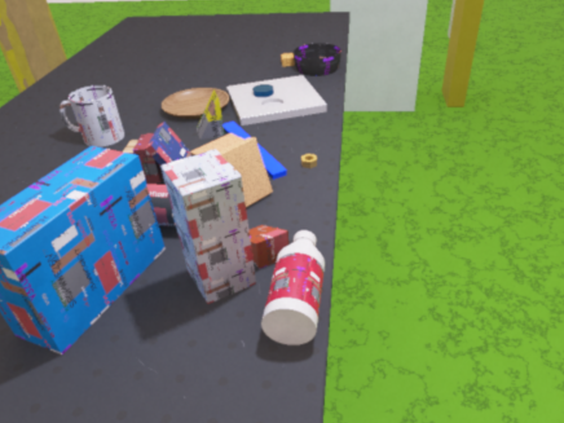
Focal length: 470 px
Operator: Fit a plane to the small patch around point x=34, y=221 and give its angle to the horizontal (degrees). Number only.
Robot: 1
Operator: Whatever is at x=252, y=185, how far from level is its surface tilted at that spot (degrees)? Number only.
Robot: 71
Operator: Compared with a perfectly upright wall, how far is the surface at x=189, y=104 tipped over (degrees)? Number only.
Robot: 88
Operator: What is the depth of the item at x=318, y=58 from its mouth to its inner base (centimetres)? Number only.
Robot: 4.3
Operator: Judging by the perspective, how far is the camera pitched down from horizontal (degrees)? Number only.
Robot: 36
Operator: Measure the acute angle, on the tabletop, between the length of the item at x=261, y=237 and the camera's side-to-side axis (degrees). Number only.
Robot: 61
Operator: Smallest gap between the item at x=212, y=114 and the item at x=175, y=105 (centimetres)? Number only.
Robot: 2.5
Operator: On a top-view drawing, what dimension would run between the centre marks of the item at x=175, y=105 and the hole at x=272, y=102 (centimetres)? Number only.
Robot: 17.3
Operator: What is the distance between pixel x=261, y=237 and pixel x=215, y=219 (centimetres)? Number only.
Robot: 11.8
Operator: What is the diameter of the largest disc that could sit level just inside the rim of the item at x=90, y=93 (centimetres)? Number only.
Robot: 7.6
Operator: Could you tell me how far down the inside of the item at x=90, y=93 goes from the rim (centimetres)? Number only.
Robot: 9.0
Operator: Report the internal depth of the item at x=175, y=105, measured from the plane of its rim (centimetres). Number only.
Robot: 1.4
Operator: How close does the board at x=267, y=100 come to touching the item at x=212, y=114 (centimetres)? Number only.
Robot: 4.2
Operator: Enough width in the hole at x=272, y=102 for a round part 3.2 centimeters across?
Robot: Yes.
